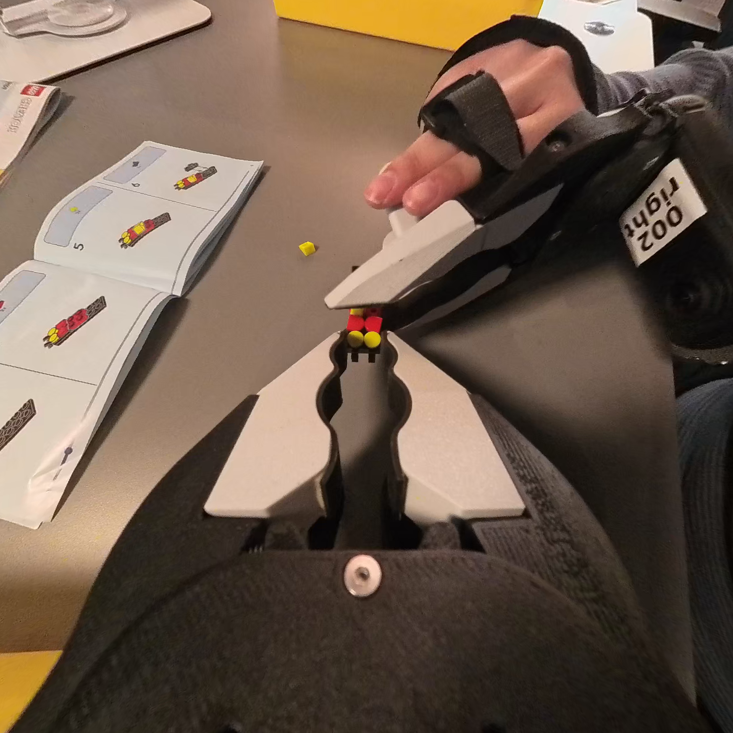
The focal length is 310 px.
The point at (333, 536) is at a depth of 14.3 cm.
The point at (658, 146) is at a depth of 12.6 cm.
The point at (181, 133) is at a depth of 26.4 cm.
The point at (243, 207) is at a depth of 23.0 cm.
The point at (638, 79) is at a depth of 18.1 cm.
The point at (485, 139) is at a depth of 11.9 cm.
